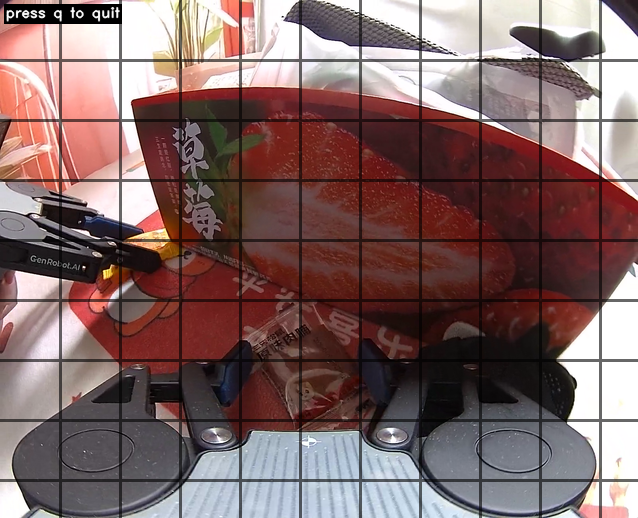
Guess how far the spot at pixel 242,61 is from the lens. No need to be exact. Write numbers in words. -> sixteen centimetres
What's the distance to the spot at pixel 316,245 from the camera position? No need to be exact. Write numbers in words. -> sixteen centimetres
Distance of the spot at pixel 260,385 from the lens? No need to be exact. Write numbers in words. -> sixteen centimetres
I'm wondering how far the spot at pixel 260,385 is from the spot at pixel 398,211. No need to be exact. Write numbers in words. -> eleven centimetres
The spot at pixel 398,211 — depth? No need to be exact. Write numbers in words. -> twelve centimetres
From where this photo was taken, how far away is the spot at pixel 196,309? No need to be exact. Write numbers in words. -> twenty centimetres
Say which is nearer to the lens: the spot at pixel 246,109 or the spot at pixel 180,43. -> the spot at pixel 246,109
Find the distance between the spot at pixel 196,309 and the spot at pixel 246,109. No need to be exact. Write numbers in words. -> thirteen centimetres
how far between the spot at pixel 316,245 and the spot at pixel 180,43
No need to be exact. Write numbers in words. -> fifty-seven centimetres
